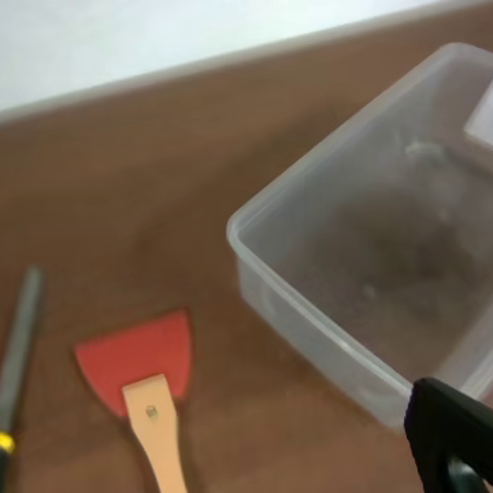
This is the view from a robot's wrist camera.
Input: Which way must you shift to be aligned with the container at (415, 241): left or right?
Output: Right.
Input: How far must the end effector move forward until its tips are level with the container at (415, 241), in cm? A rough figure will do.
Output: 31 cm.
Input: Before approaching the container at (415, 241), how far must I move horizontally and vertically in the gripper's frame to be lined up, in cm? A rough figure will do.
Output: 20 cm to the right; 11 cm down.
